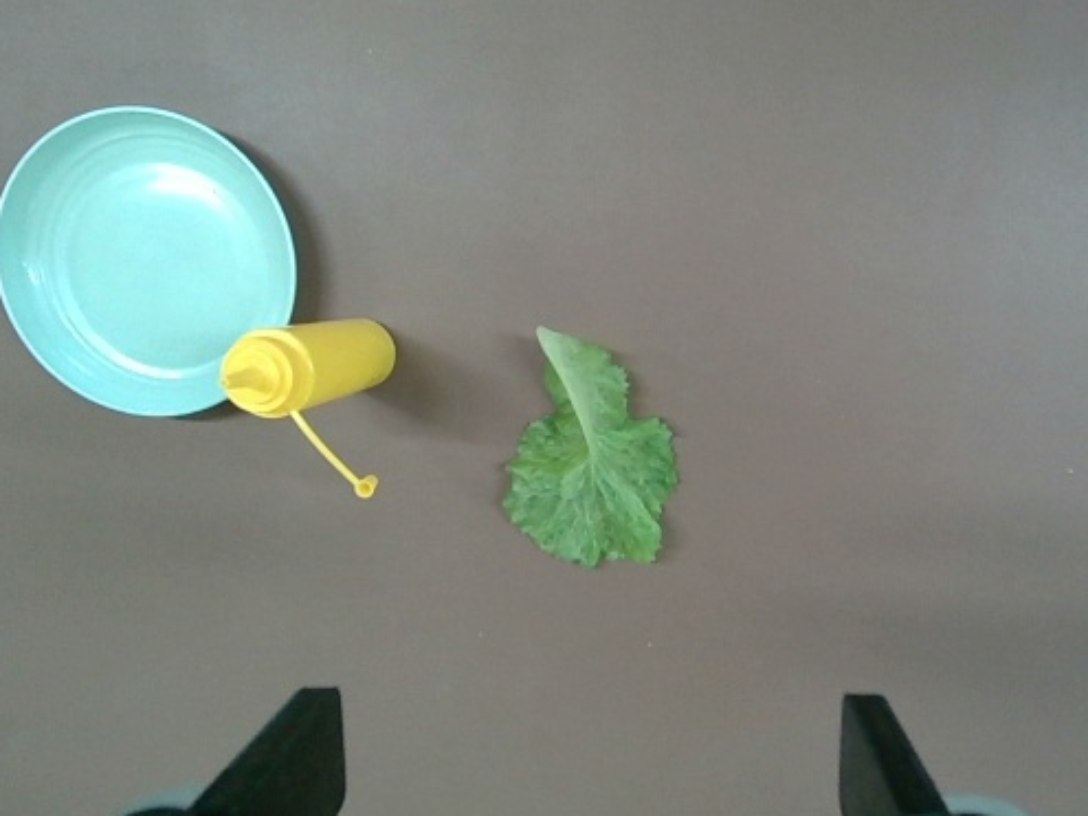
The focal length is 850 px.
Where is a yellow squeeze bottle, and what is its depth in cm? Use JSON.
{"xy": [282, 372], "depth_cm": 43.1}
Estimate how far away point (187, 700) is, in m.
0.620
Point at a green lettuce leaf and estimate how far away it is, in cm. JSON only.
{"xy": [594, 476], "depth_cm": 56.8}
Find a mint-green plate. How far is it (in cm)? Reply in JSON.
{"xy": [146, 245], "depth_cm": 56.5}
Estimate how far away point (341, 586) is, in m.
0.604
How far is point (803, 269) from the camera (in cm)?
56.3
